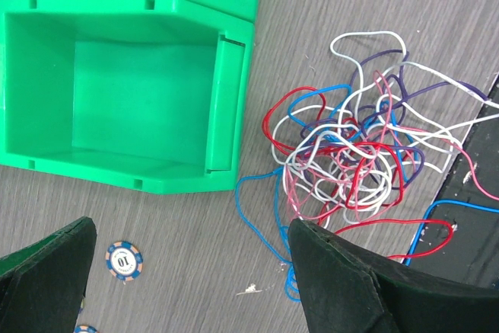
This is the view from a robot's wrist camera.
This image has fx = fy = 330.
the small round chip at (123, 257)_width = 4.0 centimeters
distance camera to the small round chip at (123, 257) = 32.2 centimeters
